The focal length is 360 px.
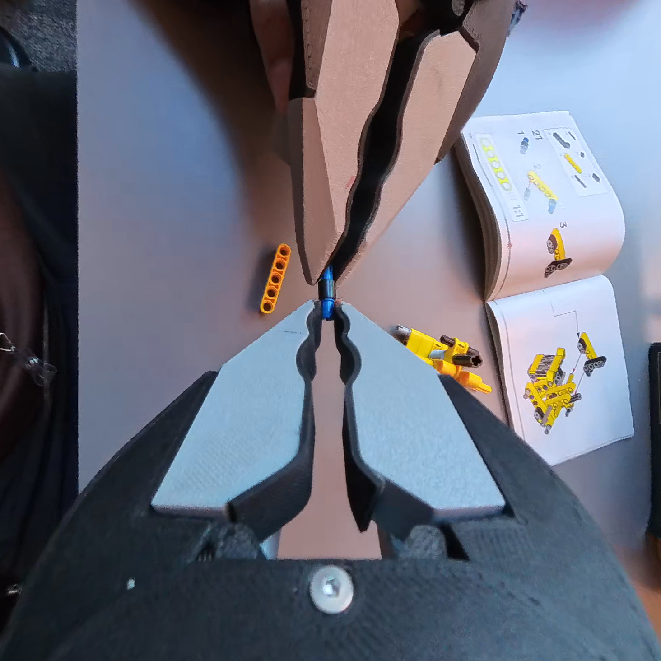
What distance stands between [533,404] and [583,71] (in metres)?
0.24

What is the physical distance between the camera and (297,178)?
0.429 feet

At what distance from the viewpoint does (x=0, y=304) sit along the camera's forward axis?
0.24 metres

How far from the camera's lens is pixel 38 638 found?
1.85 inches

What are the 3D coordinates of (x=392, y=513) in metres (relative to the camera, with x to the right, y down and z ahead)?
(0.012, 0.035, 0.068)

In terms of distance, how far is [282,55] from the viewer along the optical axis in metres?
0.13

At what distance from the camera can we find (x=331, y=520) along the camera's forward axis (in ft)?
0.68

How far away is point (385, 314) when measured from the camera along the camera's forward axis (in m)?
0.22

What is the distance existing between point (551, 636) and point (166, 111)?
0.25 m

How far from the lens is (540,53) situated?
0.854ft

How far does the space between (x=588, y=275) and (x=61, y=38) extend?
116.7cm

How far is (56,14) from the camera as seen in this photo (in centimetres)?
84.3

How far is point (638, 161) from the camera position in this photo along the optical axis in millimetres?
279

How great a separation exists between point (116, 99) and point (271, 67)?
10.7 cm

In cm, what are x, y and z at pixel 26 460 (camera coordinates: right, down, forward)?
(-23.0, 9.9, 27.2)

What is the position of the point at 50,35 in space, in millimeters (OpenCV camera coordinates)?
(-632, -664, 838)
